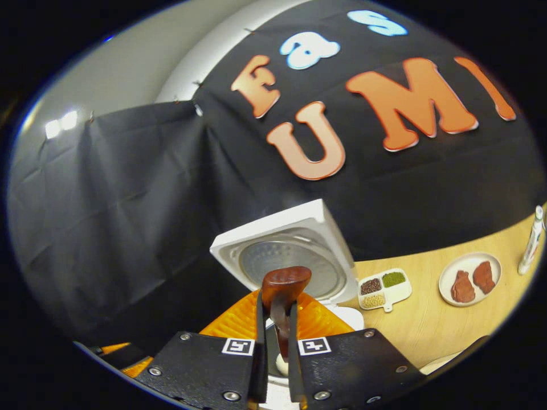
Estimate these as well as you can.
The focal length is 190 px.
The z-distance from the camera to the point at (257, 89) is 63.4 centimetres.
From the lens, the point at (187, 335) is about 6.1 centimetres away.
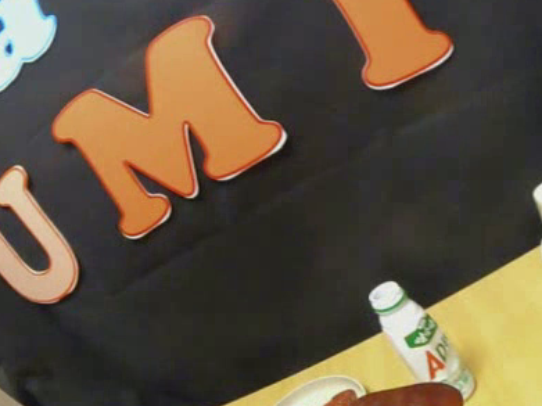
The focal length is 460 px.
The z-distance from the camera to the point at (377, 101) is 63.0 centimetres.
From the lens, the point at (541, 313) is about 46.4 centimetres away.
